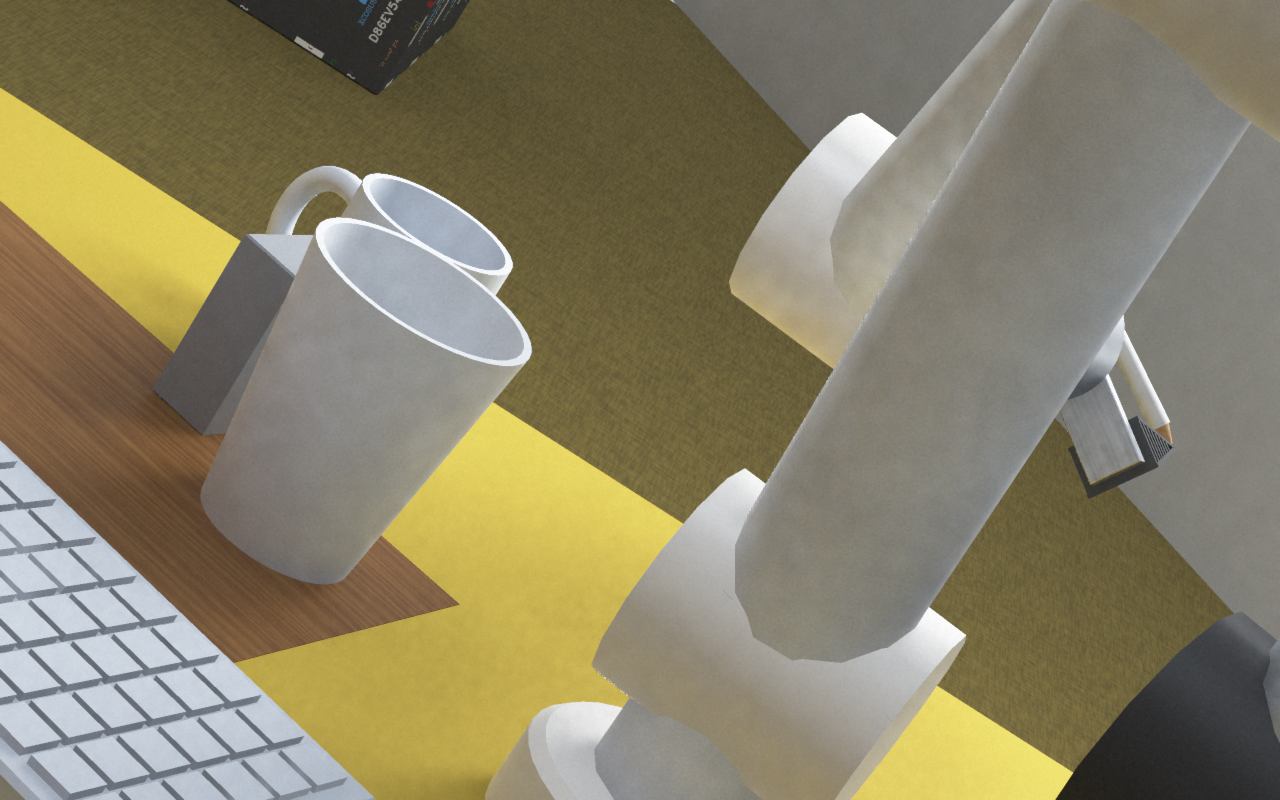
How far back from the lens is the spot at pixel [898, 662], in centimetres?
About 91.9cm.

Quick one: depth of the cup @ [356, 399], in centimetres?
About 100.8cm.

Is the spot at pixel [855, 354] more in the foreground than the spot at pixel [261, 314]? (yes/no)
Yes.

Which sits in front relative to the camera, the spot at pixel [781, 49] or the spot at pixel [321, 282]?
The spot at pixel [321, 282].

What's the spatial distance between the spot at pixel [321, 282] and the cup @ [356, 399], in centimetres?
About 4.0cm.

